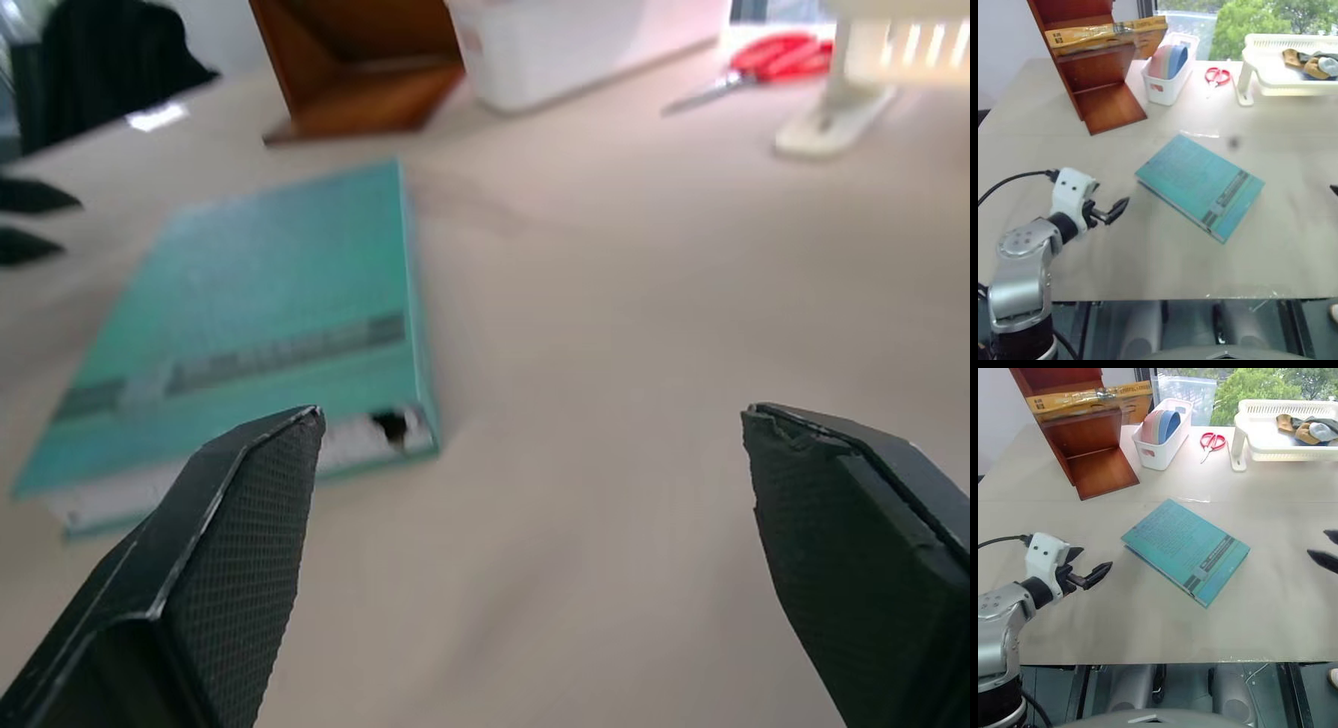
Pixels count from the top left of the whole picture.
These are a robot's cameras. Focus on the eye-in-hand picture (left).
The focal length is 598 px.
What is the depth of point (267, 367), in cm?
24.1
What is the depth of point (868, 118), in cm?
32.8
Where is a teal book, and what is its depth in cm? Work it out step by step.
Pixel: (245, 319)
Edges: (67, 389), (420, 306)
Size in the image = sqrt((420 - 67)**2 + (389 - 306)**2) = 363 px
True size ~ 15.3 cm
Distance from the camera = focal length * true size / size in the image = 598 * 15.3 / 363 = 25.2 cm
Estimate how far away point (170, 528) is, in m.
0.063
